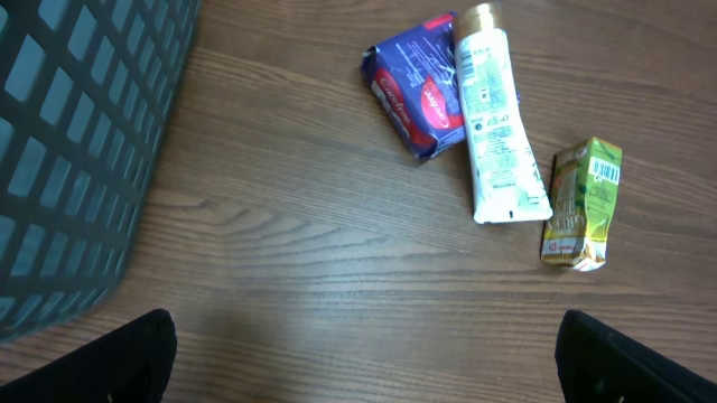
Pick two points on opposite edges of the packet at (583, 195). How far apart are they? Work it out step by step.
Physical size ≈ 13.6 cm
Edge pixels: (572, 267), (592, 138)
Apparent size = √((592 - 572)² + (267 - 138)²) = 131 px
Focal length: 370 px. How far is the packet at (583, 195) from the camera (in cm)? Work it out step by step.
Distance = focal length × physical size / apparent size = 370 × 13.6 / 131 = 38.4 cm
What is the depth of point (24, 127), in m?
0.161
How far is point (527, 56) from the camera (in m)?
0.464
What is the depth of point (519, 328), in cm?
37.7
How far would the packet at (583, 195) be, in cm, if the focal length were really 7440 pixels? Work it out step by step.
Distance = focal length × physical size / apparent size = 7440 × 13.6 / 131 = 772.4 cm
